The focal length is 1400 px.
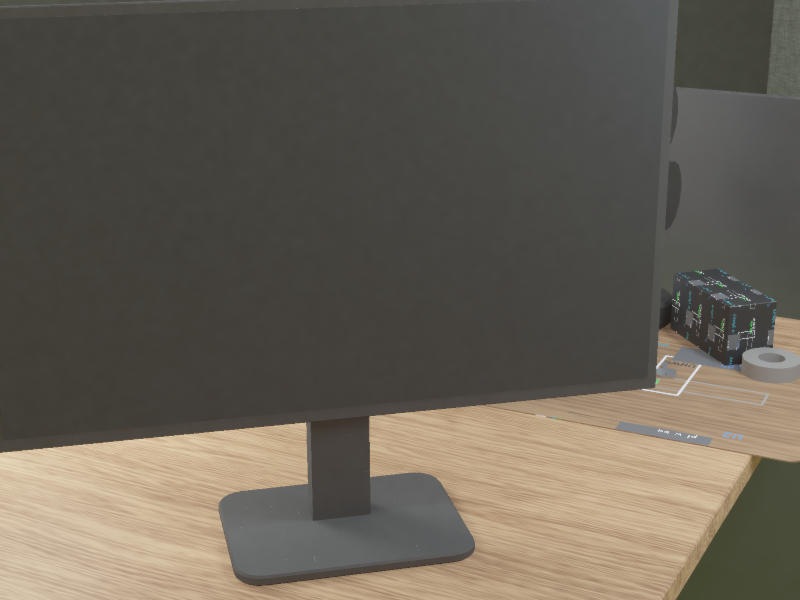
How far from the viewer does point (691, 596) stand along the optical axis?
218.9cm

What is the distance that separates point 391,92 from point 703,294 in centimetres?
68.5

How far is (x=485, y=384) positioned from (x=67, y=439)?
0.379 m

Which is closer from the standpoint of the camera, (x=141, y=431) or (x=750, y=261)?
(x=141, y=431)

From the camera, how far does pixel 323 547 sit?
1258mm

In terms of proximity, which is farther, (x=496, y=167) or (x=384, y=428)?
(x=384, y=428)

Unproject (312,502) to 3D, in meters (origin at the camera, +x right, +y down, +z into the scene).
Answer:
(-0.081, 0.189, 1.300)

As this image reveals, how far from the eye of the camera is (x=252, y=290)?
1.209 m

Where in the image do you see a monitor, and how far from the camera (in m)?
(326, 235), 1.209 m

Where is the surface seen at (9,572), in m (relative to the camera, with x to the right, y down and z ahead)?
(-0.346, 0.242, 1.238)

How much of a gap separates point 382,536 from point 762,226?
92.2 centimetres

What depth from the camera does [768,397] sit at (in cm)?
160.1

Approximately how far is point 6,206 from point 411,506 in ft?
1.548

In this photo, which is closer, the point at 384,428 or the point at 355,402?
the point at 355,402

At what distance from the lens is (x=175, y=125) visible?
3.769ft

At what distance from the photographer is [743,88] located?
5523 millimetres

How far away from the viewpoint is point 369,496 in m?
1.311

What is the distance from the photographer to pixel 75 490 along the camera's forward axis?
1389 millimetres
